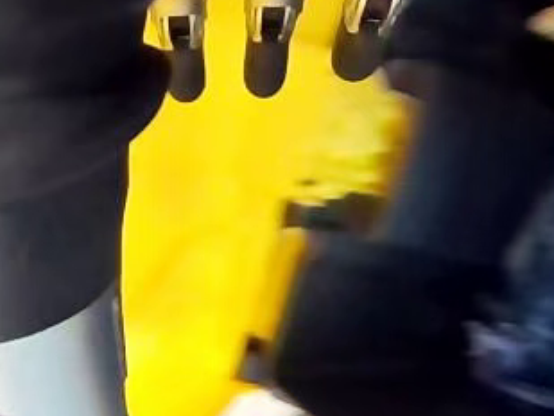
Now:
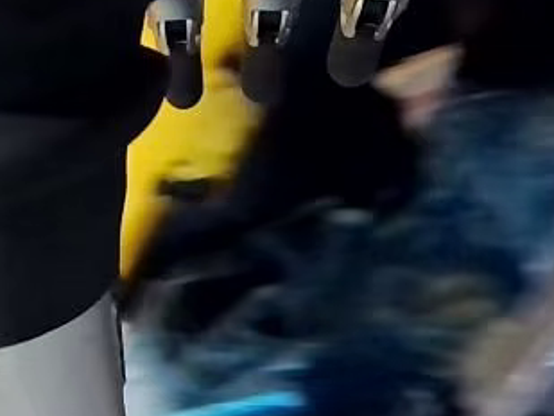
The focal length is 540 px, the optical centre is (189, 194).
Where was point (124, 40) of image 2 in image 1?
on the gripper
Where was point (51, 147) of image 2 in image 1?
on the gripper
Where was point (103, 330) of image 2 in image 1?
on the gripper
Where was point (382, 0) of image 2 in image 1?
on the gripper
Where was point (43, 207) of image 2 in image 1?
on the gripper
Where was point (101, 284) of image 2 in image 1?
on the gripper
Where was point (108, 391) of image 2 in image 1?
on the gripper
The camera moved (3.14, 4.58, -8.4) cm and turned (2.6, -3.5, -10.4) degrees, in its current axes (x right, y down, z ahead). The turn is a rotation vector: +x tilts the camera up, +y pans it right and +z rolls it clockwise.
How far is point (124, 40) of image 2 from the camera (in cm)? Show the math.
In image 1: it moves with the camera, so can't triangulate
Estimated depth ~ 5.6 cm
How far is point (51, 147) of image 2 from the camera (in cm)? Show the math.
In image 1: it moves with the camera, so can't triangulate
Estimated depth ~ 5.1 cm
